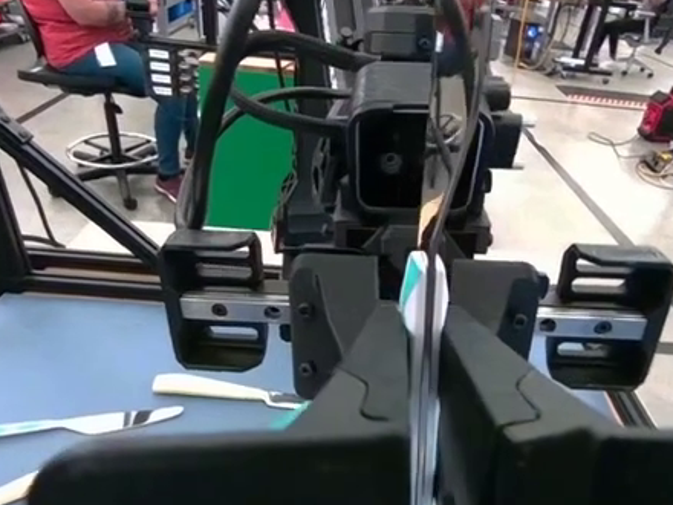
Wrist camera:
Q1. From the camera's viewpoint, is the surface at <393, 25> closer in than the surface at <11, 251>? True or false?
A1. True.

Q2. What distance is the surface at <611, 6> from the camera at in cm?
A2. 507.3 cm.

Q3. Does the surface at <337, 458> or the surface at <562, 213> sit farther from the camera?
A3. The surface at <562, 213>.

Q4. What's the range from the camera to the surface at <138, 239> in cm?
A4. 59.9 cm.

Q5. What's the z-distance of the surface at <100, 325> from the camera in cm?
A5. 59.6 cm.

